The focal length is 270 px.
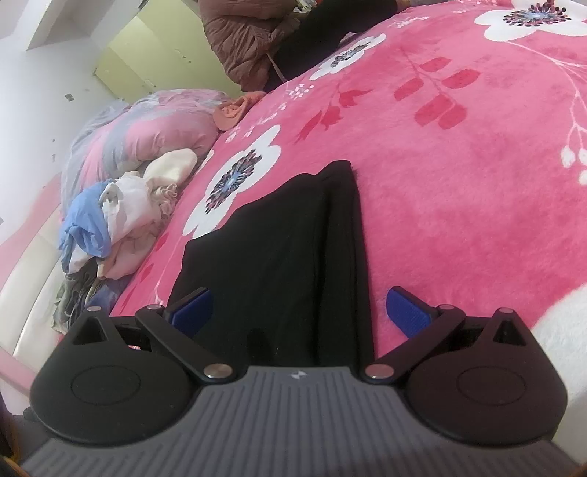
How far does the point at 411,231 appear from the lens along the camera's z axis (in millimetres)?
157

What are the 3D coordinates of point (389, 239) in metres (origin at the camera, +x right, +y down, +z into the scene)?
(0.056, 0.007, 0.165)

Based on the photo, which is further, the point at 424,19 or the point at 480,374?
the point at 424,19

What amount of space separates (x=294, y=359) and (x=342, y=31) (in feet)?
3.083

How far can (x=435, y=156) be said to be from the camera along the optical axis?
0.186 meters

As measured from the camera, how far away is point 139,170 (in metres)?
0.761

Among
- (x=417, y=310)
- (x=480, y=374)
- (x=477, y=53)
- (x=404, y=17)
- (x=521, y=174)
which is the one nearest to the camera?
(x=480, y=374)

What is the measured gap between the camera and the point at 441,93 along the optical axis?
23.9 centimetres

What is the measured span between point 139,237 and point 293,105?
0.492 meters

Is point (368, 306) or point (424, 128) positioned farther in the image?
point (424, 128)

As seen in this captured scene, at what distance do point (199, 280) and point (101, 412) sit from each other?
0.221m

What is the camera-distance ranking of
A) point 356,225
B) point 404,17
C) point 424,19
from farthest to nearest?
point 404,17, point 424,19, point 356,225

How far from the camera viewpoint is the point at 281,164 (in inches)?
14.92

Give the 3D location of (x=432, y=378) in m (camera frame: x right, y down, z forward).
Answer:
(0.031, 0.034, 0.051)

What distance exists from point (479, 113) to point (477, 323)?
188mm

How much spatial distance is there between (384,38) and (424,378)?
2.245ft

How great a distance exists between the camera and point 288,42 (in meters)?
0.781

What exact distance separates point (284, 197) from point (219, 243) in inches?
3.56

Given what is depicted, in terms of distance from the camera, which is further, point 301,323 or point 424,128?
point 424,128

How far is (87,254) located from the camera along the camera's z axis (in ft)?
1.673

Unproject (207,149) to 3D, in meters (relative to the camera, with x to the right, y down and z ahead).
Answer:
(-0.297, -0.257, 0.828)

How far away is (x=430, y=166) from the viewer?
0.183 metres

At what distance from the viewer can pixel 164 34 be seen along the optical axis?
5.004 feet
